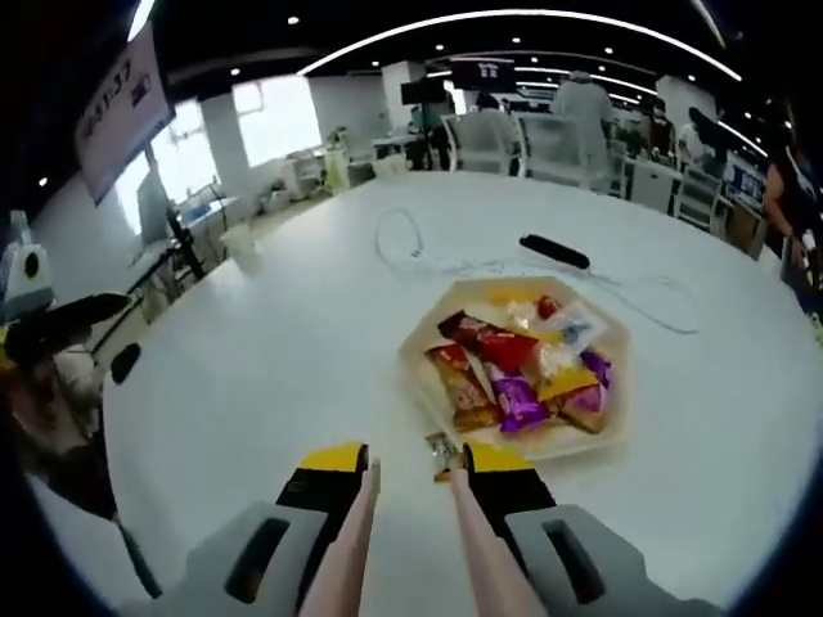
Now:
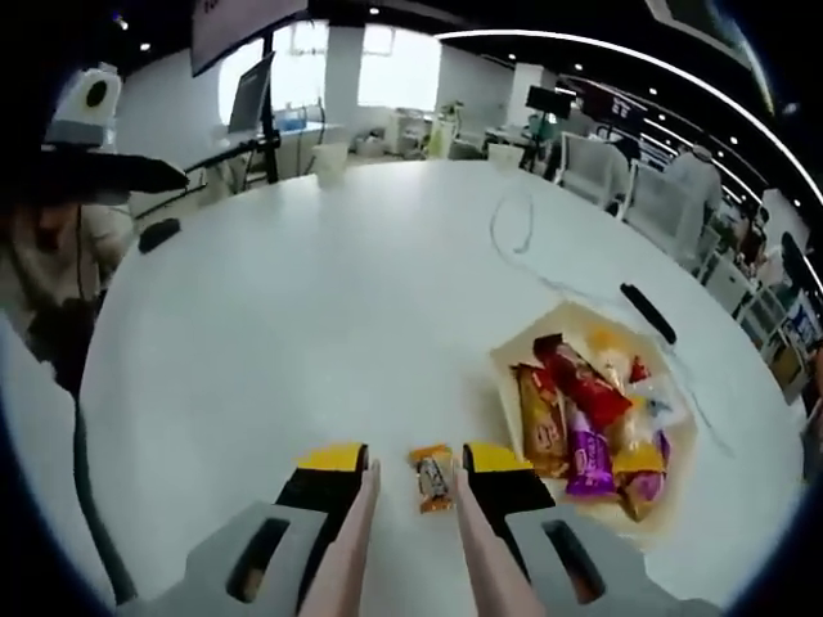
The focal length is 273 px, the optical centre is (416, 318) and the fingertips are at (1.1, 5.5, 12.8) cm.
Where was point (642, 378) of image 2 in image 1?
[553, 312]
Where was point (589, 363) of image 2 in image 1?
[491, 322]
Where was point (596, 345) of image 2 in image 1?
[500, 303]
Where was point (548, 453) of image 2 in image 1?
[472, 407]
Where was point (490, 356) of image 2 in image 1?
[399, 354]
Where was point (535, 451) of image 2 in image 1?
[461, 410]
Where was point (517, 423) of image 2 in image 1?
[438, 396]
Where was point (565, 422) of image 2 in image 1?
[484, 377]
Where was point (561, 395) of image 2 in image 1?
[474, 358]
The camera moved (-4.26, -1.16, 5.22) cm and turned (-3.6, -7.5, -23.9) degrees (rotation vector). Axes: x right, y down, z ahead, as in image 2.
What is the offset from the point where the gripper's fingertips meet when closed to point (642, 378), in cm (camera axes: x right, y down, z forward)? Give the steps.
In image 1: (553, 312)
Lens distortion: too large to triangulate
Depth ~ 17.9 cm
Right of the camera ~ 20.4 cm
Down from the camera ~ 5.4 cm
Offset = (right, down, depth) - fingertips = (20.4, 5.4, 17.9) - (1.1, 5.5, 12.8) = (19.3, -0.1, 5.1) cm
Is that point where the fingertips would close? no
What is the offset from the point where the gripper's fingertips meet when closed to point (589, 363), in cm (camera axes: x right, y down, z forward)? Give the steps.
In image 1: (491, 322)
Lens distortion: too large to triangulate
Depth ~ 19.7 cm
Right of the camera ~ 14.8 cm
Down from the camera ~ 3.8 cm
Offset = (right, down, depth) - fingertips = (14.8, 3.8, 19.7) - (1.1, 5.5, 12.8) = (13.7, -1.7, 6.9) cm
Is that point where the fingertips would close? no
